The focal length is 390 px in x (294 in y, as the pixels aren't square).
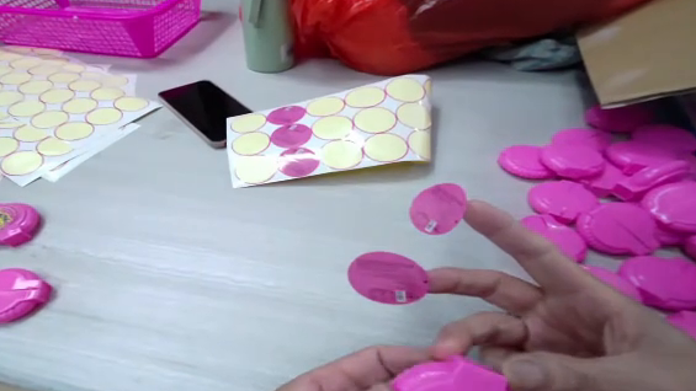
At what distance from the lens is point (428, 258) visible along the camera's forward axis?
333 mm

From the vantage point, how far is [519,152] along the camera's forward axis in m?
0.423

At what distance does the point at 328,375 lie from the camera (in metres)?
0.194

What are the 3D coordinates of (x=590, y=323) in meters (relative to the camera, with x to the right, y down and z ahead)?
(0.108, 0.078, 0.201)

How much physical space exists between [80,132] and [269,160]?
0.227 meters

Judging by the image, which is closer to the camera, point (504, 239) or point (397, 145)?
point (504, 239)

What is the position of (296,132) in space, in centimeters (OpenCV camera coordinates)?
(-5.4, -8.5, 39.6)

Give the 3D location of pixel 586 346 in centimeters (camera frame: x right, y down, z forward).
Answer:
(11.1, 9.7, 21.0)

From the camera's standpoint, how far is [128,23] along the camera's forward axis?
1.544ft

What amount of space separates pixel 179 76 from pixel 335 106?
0.249m

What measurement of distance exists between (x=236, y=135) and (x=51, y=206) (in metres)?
0.207

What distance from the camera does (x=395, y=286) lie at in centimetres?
20.4

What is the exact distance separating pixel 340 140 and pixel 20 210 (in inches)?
12.11

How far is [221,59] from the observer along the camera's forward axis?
0.557m

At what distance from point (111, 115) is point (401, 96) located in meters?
0.330

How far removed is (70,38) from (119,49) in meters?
0.079

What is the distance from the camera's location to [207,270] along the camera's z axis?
11.72 inches

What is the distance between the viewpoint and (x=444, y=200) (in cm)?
22.8

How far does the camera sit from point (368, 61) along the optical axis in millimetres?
512
